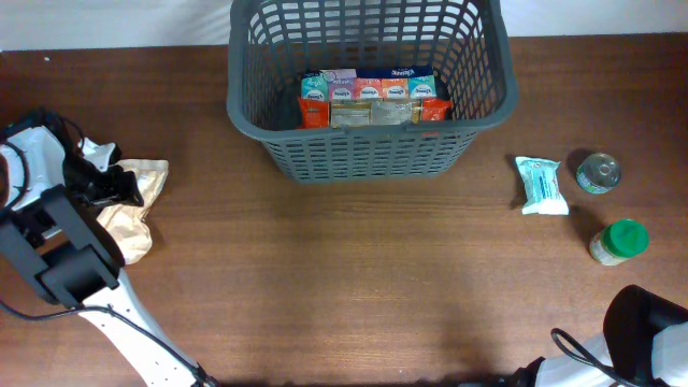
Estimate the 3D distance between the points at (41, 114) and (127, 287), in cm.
29.4
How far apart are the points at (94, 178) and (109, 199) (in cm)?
4.4
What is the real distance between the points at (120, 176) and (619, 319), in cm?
78.2
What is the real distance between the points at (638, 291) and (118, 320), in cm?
59.1
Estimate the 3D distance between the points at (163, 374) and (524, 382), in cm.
50.1
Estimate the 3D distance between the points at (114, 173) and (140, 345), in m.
0.361
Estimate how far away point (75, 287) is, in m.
0.585
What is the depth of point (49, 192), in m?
0.562
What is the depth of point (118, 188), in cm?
85.1
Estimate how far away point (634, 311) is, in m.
0.477
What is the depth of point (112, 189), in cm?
85.2
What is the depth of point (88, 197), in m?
0.839
